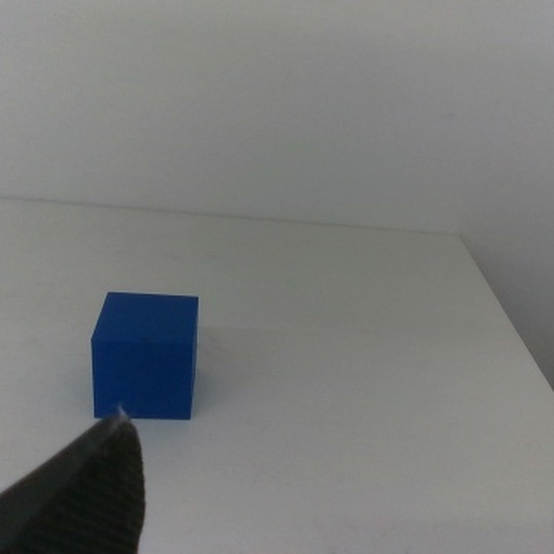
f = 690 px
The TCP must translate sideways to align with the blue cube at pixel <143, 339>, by 9.8 cm left.
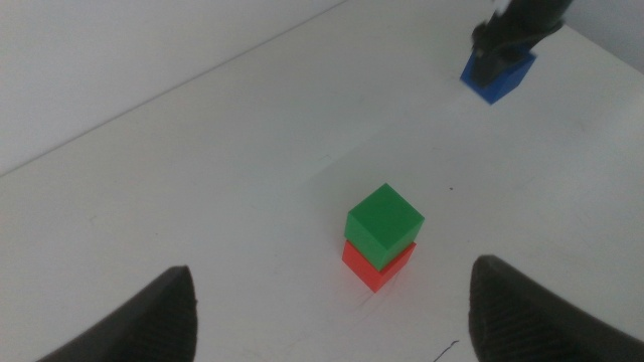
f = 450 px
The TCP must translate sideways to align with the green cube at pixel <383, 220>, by 5.1 cm right.
